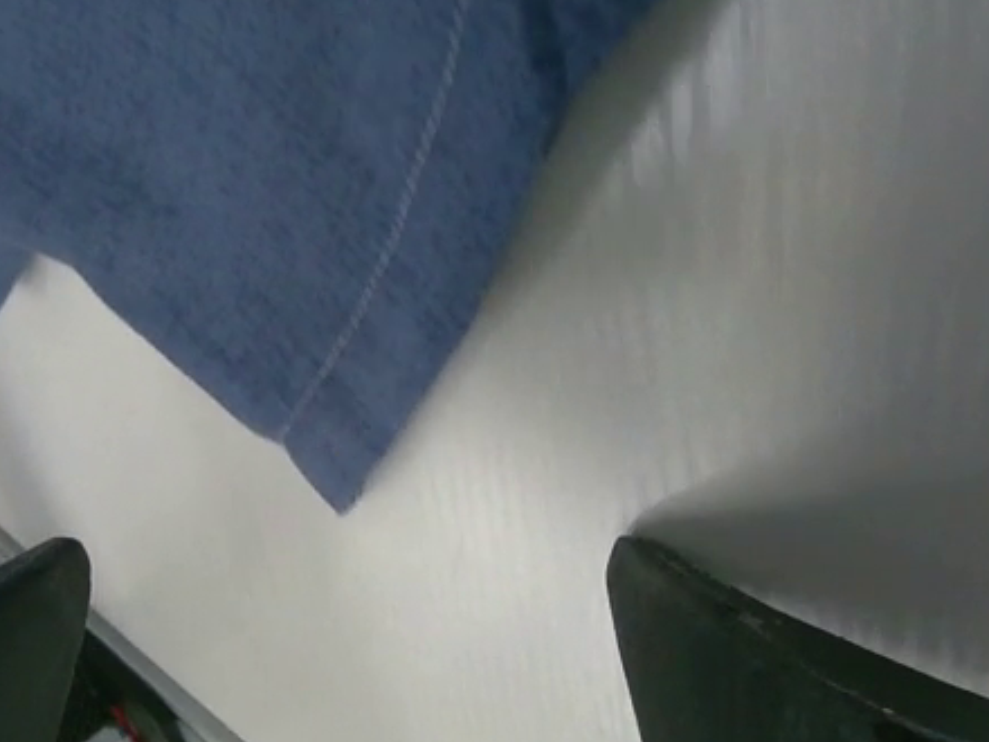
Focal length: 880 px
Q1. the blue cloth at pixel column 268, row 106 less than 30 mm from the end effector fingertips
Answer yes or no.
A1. No

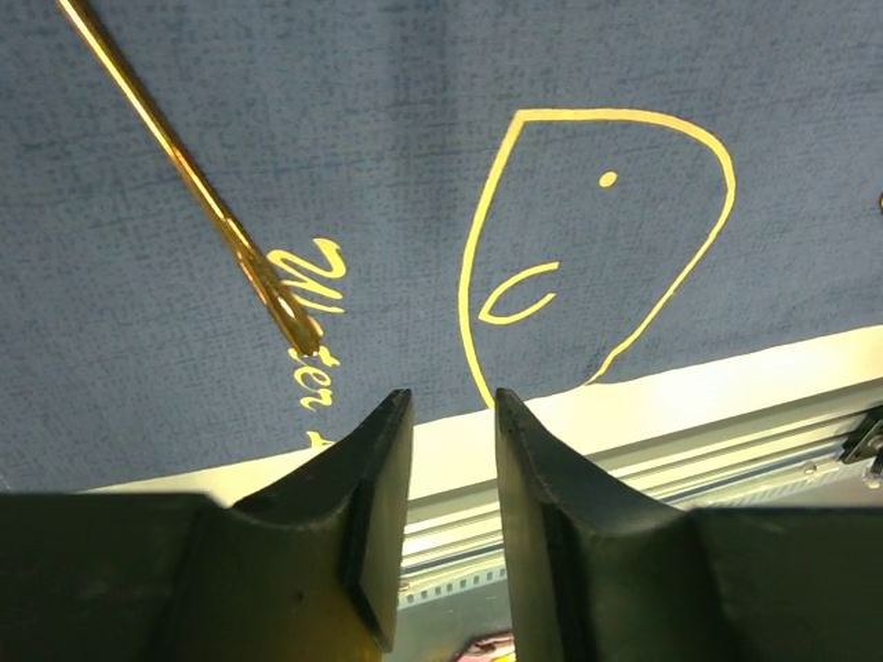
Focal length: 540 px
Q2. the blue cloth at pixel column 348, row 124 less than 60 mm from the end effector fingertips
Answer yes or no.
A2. No

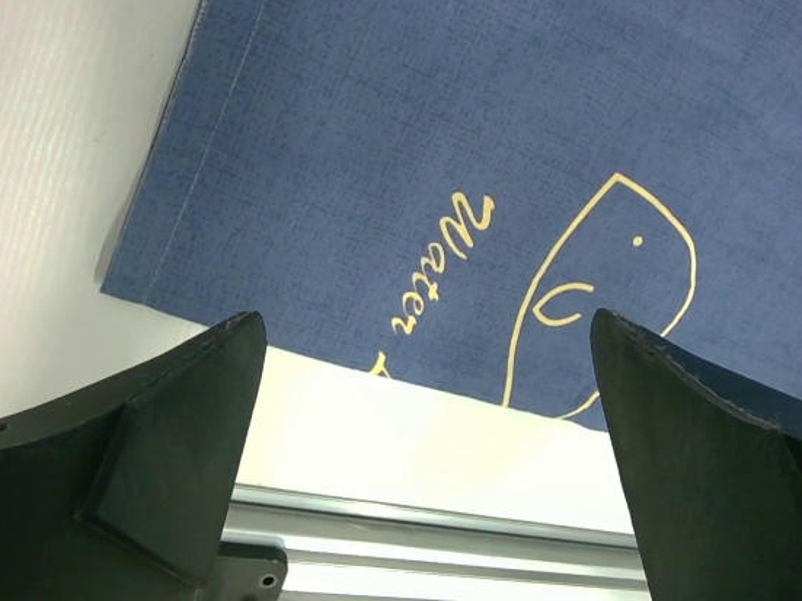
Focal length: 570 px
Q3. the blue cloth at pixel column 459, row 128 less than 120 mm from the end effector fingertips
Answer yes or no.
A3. No

